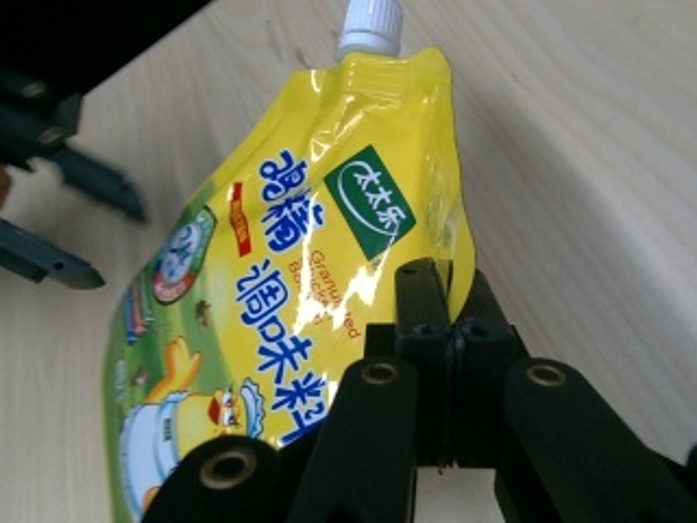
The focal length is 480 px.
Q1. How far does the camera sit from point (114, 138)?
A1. 0.335 meters

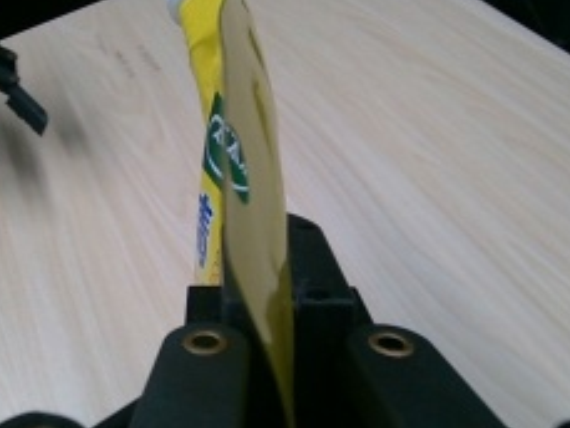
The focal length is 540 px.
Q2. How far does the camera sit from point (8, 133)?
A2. 0.488 meters

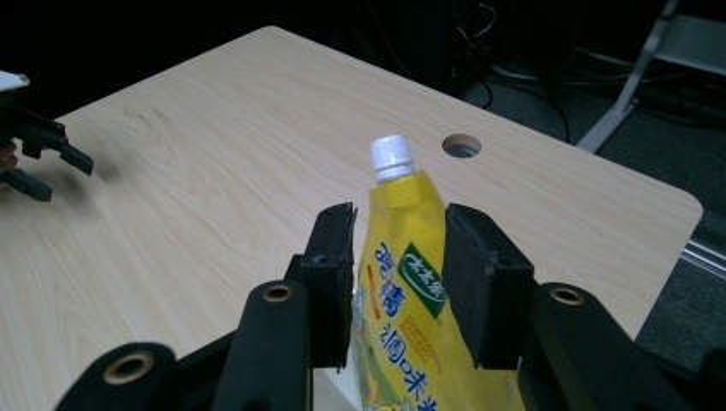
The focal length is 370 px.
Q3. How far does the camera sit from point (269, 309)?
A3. 0.064 meters

